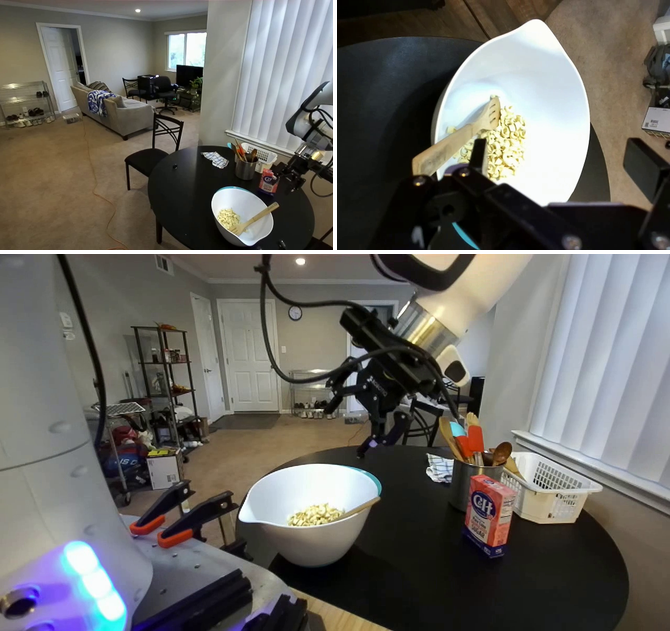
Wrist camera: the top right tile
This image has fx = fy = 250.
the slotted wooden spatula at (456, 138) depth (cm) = 31.4
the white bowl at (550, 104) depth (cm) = 46.4
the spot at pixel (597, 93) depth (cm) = 185.7
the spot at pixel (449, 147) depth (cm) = 29.1
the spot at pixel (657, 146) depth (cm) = 248.5
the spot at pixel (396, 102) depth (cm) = 40.3
